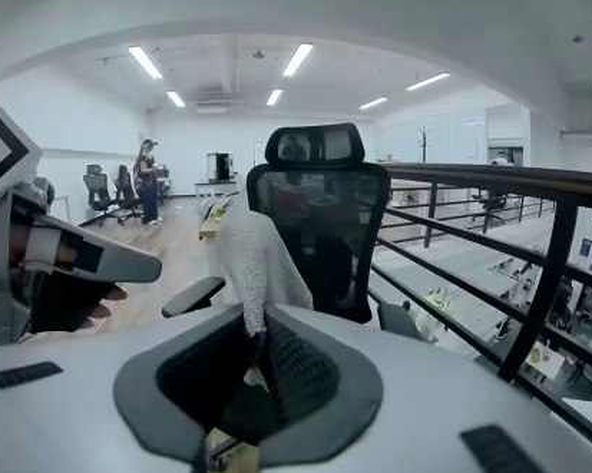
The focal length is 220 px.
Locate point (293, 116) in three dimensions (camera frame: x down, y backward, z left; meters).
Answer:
(-2.920, -4.801, -0.002)

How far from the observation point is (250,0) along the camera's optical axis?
3.298ft

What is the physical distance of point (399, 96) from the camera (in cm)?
466.1

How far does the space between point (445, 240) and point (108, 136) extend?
6.216 m

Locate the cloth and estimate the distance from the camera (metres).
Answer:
(252, 257), 0.118 metres

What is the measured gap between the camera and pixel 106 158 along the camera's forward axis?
3.292 meters

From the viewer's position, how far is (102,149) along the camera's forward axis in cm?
304.9

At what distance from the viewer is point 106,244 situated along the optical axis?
0.115 meters

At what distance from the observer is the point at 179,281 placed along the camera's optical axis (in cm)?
178.5

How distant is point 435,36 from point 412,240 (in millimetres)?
2184

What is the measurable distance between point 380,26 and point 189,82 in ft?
13.369

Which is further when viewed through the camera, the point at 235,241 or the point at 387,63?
the point at 387,63

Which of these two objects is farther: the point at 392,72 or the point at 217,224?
the point at 392,72

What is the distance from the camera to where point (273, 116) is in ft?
15.445

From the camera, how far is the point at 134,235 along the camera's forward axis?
9.144 ft

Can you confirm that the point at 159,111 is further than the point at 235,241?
Yes

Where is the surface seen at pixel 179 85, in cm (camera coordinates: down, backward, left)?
(-332.2, -358.2, 251.0)

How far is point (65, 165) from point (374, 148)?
268.70 inches
